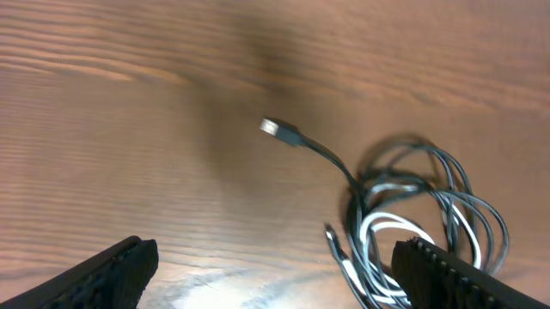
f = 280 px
- Bucketing x into two bins where bin 0 is the right half, which does the coil near (x=422, y=214) fall in, column 1 or column 0?
= column 0
- Taking leftward in the camera view as positive, is the sideways position of the coil near (x=422, y=214) minus that of the gripper negative or positive?
= negative
